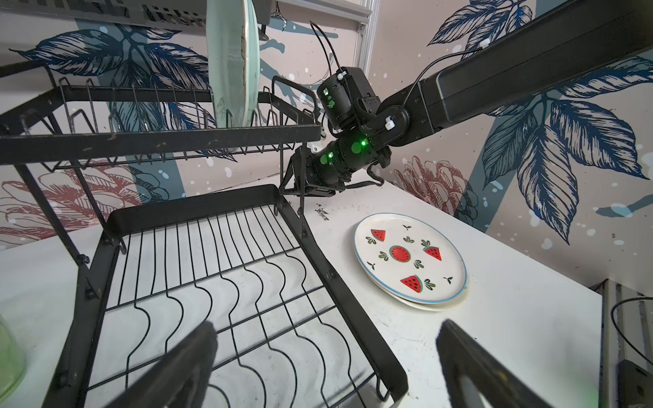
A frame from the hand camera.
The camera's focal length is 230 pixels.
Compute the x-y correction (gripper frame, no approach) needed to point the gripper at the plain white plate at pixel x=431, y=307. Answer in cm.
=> 17.1 cm to the right / 21.8 cm down
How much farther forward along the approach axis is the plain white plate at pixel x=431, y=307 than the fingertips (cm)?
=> ~18.9 cm
